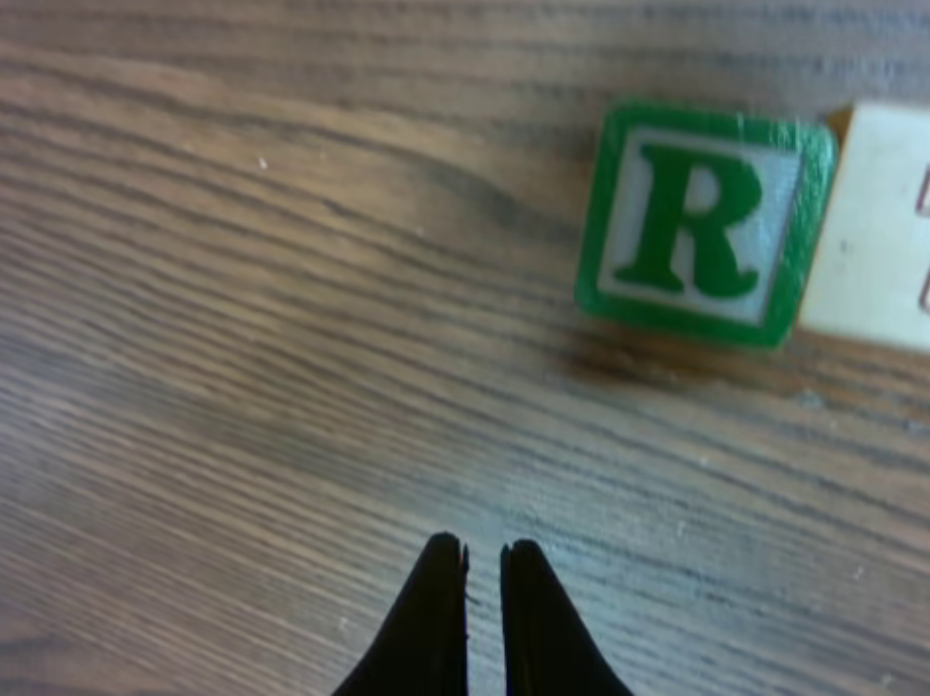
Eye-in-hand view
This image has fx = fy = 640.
How wide must the gripper open to fit around the green-lettered cube? A rough figure will do. -> Looks like 29 millimeters.
how far away is the green-lettered cube from the camera in this shot
A rough figure will do. -> It's 84 millimeters away.
